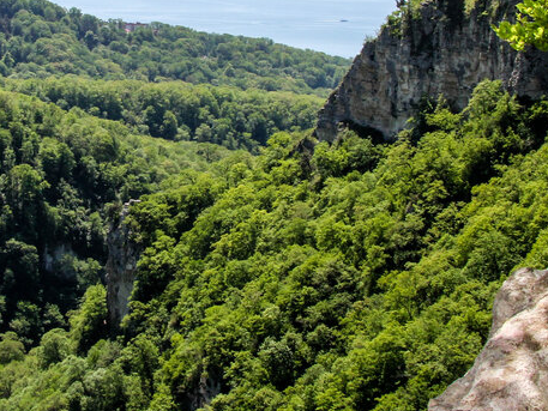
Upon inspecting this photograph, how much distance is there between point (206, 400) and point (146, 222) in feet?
74.1

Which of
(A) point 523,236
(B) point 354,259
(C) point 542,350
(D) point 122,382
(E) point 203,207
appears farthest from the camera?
(E) point 203,207

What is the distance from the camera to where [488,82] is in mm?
44748

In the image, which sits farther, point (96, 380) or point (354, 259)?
point (96, 380)

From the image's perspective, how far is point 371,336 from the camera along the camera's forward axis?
104 ft

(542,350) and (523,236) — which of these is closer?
(542,350)

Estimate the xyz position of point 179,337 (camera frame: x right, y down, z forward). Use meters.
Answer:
(-5.74, 7.65, 46.16)

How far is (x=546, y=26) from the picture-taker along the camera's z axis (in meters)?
7.19

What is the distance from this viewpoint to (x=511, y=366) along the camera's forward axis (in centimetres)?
570

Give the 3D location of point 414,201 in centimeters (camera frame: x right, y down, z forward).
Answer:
(677, -34, 4051)

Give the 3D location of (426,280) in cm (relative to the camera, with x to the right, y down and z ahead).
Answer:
(560, 274, 3144)

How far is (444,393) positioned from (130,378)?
4331cm

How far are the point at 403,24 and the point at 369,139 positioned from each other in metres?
8.06

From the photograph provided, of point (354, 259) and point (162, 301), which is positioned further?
point (162, 301)

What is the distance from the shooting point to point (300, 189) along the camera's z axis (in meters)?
53.5

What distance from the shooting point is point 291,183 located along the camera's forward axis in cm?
5702

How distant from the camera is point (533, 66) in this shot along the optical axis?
4050 centimetres

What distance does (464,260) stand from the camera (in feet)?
103

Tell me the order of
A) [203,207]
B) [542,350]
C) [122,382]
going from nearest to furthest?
[542,350], [122,382], [203,207]

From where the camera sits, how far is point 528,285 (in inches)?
260

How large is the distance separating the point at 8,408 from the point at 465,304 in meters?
45.2

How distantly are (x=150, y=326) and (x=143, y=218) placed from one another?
10534 millimetres

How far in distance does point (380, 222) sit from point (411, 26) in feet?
59.3
